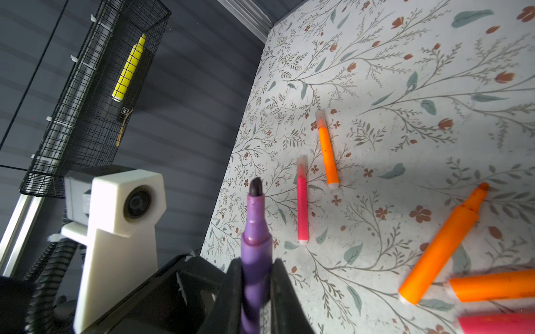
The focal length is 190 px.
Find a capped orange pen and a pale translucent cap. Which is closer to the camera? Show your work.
Capped orange pen: pixel (326, 156), depth ~ 28.7 cm
Pale translucent cap: pixel (319, 118), depth ~ 32.2 cm
Comparison: 28.7 < 32.2
Answer: capped orange pen
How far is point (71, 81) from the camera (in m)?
0.388
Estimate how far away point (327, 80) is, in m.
0.348
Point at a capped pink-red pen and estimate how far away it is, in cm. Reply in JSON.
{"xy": [301, 208], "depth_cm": 29.6}
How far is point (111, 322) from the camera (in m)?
0.102
